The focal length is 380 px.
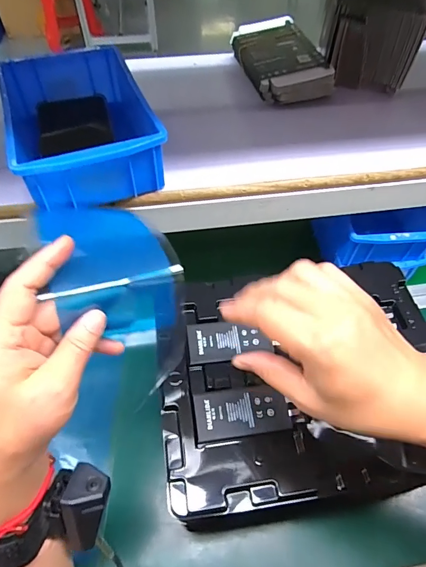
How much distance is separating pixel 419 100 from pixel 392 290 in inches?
10.76

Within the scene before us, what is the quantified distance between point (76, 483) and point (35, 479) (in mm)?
30

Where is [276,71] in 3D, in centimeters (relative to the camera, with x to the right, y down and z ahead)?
(7.7, -25.5, 46.1)

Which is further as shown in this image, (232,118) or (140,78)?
(140,78)

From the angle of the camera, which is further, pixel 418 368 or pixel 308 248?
pixel 308 248

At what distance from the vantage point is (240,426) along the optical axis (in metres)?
0.34

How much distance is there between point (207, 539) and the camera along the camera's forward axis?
1.308 feet

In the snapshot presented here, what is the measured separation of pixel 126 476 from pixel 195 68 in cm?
54.1

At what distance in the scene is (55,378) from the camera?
23.1cm

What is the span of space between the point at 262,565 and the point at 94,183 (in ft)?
1.35

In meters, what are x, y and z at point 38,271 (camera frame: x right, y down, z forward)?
(-0.107, -0.008, 0.235)

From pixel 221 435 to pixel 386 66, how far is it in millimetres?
477

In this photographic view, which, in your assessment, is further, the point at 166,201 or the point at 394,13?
the point at 394,13

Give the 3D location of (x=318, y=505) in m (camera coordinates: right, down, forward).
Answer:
(0.118, 0.249, 0.422)

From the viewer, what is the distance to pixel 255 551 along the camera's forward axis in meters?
0.39

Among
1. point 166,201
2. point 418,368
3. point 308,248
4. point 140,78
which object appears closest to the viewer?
point 418,368

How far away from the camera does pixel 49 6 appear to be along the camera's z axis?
7.437ft

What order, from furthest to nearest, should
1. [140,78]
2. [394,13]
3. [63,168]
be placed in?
[140,78] > [394,13] > [63,168]

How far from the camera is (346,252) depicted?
0.52 metres

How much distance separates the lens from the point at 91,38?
2433 millimetres

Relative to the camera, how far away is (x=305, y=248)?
78.0 cm

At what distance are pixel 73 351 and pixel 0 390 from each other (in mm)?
45

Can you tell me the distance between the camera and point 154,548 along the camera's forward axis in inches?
15.78
